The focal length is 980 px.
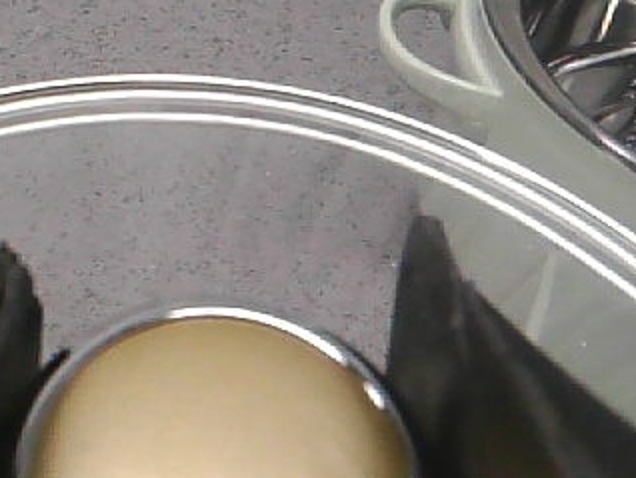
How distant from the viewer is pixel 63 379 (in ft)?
0.331

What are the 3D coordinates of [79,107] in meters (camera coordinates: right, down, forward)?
(-0.050, -0.027, 0.199)

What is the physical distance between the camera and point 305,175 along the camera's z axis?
457mm

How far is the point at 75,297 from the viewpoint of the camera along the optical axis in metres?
0.408

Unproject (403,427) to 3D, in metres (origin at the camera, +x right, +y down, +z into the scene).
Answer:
(0.008, 0.019, 0.104)

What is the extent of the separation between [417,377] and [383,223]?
33.0 centimetres

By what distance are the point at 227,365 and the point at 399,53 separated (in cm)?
24.9

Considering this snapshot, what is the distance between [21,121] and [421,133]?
0.269ft

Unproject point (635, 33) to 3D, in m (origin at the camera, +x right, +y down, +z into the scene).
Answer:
(0.144, -0.094, 0.453)

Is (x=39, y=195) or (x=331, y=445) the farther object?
(x=39, y=195)

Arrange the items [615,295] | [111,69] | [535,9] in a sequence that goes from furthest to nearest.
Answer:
[111,69] → [535,9] → [615,295]

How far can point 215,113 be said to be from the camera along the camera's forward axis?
0.673 feet

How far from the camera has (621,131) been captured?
1.558 feet

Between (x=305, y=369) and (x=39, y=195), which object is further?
(x=39, y=195)

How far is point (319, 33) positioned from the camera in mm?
549

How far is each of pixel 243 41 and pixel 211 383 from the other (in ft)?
1.494

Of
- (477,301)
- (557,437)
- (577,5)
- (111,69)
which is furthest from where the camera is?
(111,69)

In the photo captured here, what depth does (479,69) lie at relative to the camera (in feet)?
1.116

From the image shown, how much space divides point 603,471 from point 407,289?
0.147 ft

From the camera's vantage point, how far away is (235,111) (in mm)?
205

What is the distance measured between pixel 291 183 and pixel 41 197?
0.114 meters

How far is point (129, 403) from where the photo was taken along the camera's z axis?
0.101 metres

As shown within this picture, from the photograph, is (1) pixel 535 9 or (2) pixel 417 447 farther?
(1) pixel 535 9
